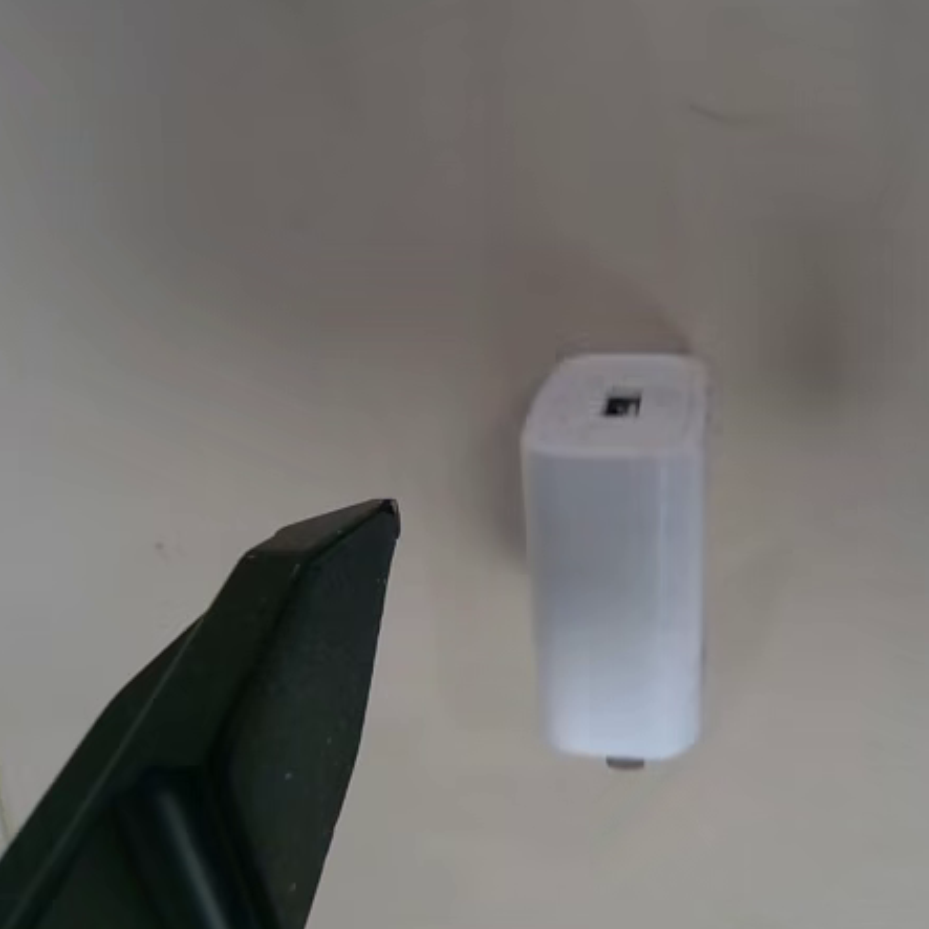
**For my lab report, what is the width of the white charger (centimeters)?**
2.4 centimetres

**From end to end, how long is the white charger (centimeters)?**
6.1 centimetres

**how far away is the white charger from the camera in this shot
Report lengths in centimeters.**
10.8 centimetres

